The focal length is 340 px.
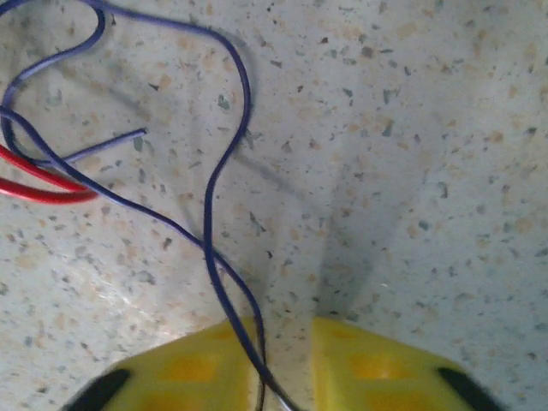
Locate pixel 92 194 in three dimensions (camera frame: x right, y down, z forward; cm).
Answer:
(-5.2, -0.4, 9.5)

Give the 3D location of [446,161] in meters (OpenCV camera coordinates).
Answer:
(0.046, -0.013, 0.089)

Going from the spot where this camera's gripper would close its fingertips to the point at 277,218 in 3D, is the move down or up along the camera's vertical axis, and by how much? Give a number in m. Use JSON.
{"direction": "up", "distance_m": 0.032}

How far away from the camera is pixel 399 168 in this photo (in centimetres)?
9.0

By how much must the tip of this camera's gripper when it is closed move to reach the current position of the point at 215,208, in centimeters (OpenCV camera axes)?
(-1.8, -3.5, 0.1)

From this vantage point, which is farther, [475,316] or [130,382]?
[475,316]

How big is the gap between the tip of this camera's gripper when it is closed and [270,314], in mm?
6

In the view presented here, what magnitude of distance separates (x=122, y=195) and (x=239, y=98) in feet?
0.14

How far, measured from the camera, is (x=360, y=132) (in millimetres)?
90

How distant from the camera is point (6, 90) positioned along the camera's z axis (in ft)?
0.31

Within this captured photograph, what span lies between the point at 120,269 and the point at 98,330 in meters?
0.02

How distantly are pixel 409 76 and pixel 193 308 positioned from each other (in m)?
0.09

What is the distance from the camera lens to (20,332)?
10.0 cm

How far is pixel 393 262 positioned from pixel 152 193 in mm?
70

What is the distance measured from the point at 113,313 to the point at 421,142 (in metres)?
0.10

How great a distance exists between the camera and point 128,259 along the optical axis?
0.10 m

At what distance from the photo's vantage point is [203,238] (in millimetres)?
94

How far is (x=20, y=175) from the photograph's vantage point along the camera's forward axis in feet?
0.32

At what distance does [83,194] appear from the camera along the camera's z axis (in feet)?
0.31

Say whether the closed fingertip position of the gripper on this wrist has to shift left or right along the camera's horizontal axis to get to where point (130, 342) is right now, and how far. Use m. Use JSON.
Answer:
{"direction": "left", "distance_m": 0.044}

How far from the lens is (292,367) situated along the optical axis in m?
0.10

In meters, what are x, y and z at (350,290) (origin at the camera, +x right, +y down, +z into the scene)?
(0.021, 0.023, 0.093)

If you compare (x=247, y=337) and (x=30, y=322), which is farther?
(x=30, y=322)

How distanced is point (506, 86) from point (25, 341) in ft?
0.51

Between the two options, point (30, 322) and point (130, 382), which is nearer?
point (130, 382)
